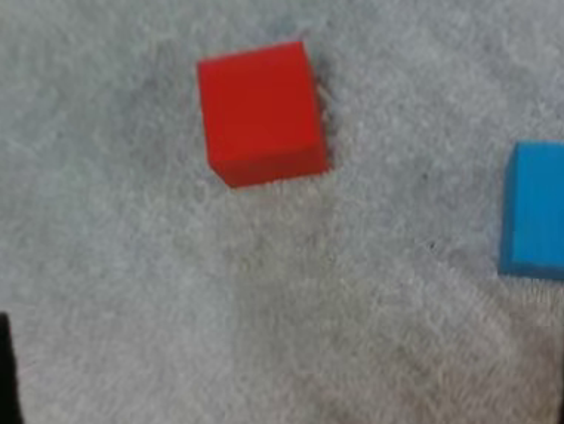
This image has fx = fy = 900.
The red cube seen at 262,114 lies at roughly 11.6 inches from the camera.
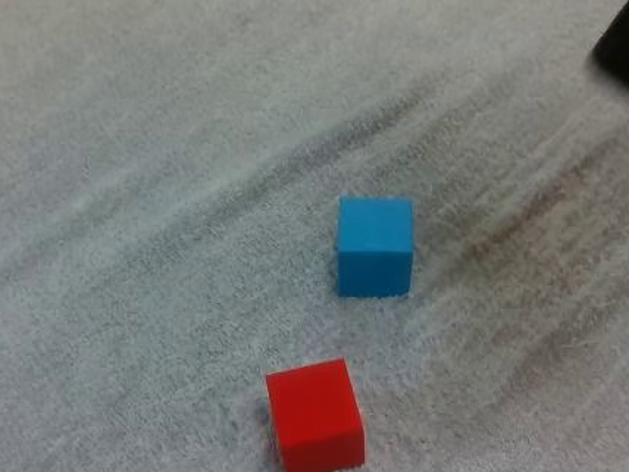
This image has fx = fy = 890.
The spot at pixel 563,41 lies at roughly 23.3 inches from the camera.
